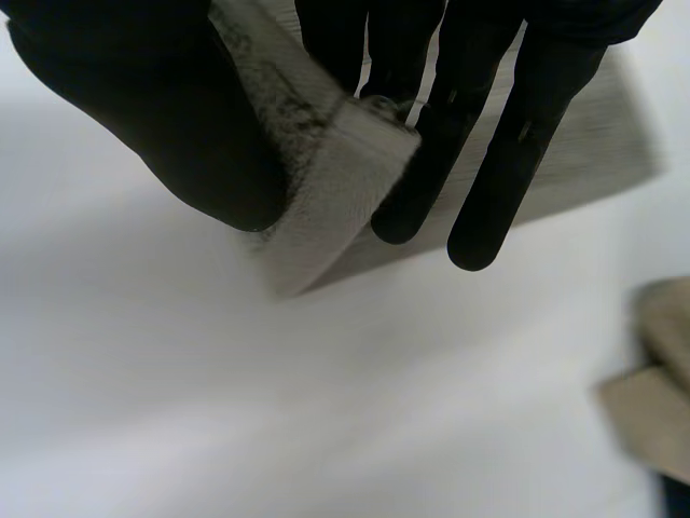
What distance separates the spot at pixel <632, 205> from the camera? Round it.
29 cm

Where along the depth axis is the spot at pixel <589, 150>, counting from the camera? Round it.
29 cm

How much distance lies between the spot at pixel <516, 311> and the spot at pixel <632, 205>, point to point? Round it.
12 cm

